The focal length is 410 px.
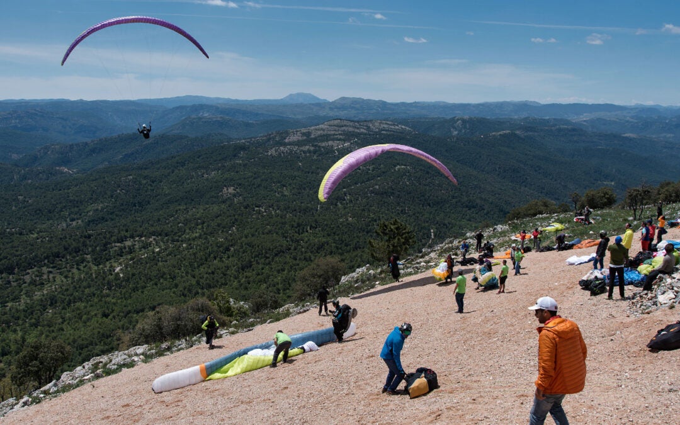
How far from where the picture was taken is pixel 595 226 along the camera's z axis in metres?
30.1

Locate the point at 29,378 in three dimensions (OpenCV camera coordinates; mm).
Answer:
(-25581, 13633, 33594)

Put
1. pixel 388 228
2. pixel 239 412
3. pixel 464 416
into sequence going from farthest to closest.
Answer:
pixel 388 228 > pixel 239 412 > pixel 464 416

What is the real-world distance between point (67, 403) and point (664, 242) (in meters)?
23.6

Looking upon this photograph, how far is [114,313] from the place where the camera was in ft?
222

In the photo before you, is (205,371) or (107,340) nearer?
(205,371)

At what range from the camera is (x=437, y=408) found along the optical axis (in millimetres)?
8148

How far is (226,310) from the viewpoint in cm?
4050

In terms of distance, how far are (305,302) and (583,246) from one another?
17.7 meters

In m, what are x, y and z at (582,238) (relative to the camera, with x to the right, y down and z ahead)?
(15.74, 1.72, 26.53)

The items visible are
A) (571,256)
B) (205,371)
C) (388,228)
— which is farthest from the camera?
(388,228)

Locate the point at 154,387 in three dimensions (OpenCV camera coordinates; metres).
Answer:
(-6.06, 5.72, 13.34)

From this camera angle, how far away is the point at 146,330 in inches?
1315

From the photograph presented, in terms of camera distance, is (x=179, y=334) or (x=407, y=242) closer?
(x=179, y=334)

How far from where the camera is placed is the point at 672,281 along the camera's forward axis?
36.3 feet

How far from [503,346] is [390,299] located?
33.6 ft

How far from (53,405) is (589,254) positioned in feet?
77.1

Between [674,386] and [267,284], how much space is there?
238ft

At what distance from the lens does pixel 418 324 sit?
15375mm

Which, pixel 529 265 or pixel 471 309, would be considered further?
pixel 529 265

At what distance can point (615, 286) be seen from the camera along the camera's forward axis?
13609mm

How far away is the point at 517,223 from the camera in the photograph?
4050 cm

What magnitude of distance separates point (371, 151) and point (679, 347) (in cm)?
1618
